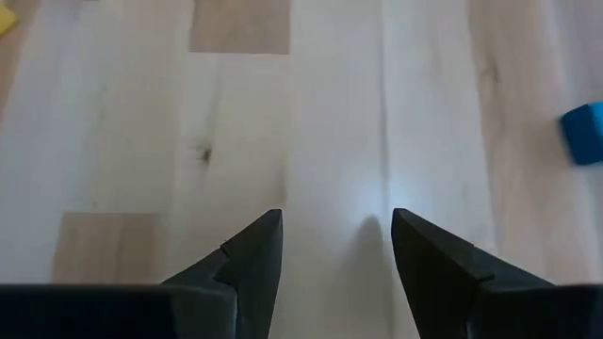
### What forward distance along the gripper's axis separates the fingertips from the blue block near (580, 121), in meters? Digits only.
0.033

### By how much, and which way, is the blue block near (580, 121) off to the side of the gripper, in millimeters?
106 to the right

